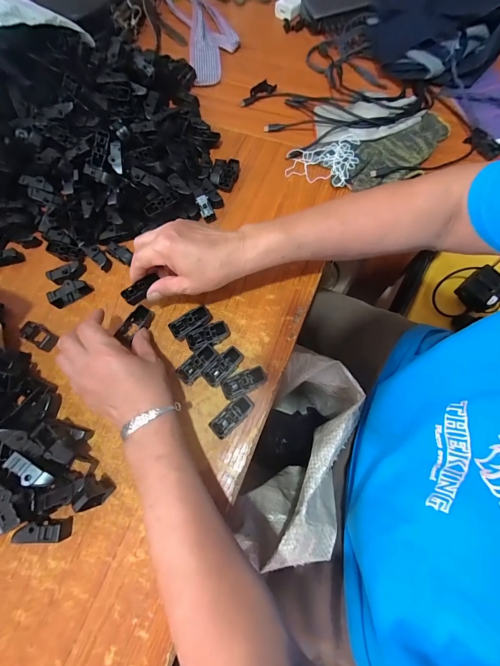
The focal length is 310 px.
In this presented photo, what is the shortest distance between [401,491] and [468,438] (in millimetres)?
73

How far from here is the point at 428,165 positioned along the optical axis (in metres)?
0.445

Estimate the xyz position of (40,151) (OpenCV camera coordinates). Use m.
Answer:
(-0.299, -0.259, 0.426)

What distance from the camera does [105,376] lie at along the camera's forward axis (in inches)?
11.18

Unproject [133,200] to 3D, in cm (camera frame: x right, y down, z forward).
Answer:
(-15.3, -17.5, 39.7)

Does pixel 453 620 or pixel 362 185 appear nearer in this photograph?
pixel 453 620

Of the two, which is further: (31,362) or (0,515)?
(31,362)

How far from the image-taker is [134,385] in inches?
11.26

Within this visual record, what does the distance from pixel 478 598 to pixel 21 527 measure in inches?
14.87

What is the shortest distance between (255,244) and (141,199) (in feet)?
0.638

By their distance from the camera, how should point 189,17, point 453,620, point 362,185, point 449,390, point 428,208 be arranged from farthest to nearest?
point 189,17 → point 362,185 → point 428,208 → point 449,390 → point 453,620

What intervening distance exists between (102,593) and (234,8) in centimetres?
93.0

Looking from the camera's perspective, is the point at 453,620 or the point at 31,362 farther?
the point at 31,362

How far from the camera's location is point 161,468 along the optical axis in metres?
0.265

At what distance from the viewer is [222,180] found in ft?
1.420

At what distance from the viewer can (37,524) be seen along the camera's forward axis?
12.12 inches

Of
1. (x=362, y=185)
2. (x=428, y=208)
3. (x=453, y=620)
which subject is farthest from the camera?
(x=362, y=185)

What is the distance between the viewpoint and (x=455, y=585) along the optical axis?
20.3 cm

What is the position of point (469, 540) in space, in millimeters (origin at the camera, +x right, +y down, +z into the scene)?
(147, 139, 214)

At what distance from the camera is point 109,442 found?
34.6 centimetres

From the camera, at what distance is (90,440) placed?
0.347 metres

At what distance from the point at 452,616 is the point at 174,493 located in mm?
200

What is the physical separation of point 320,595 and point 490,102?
0.732 metres
